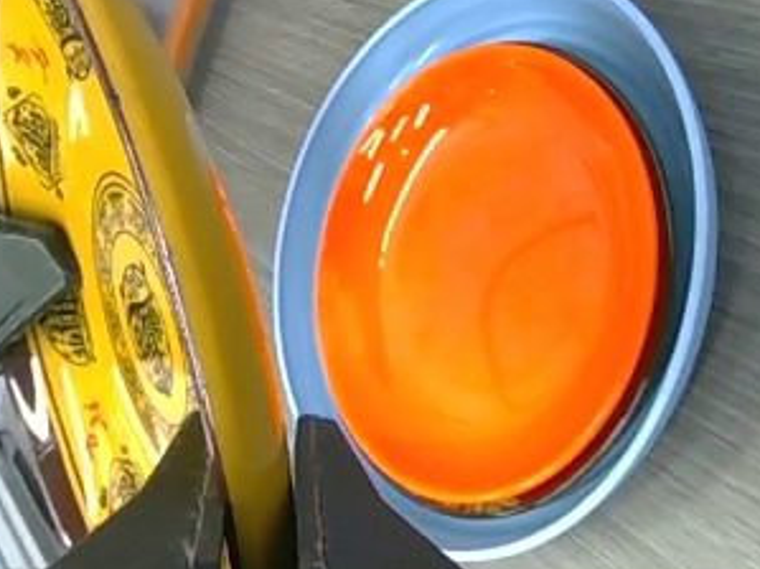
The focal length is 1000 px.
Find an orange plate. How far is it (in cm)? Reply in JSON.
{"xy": [494, 237], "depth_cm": 33.4}
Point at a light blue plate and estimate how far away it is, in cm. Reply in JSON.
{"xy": [568, 8], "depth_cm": 31.3}
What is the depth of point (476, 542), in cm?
31.7
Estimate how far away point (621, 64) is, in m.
0.294
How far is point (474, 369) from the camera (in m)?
0.336
